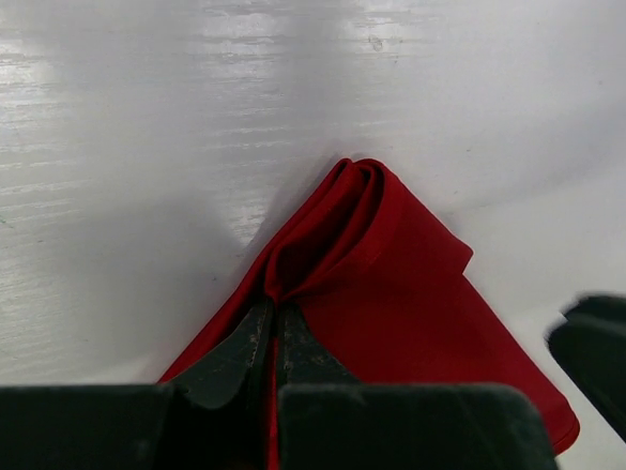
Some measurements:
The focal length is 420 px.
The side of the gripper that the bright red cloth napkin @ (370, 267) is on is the right.
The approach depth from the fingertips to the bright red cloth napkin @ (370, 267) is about 15 mm.
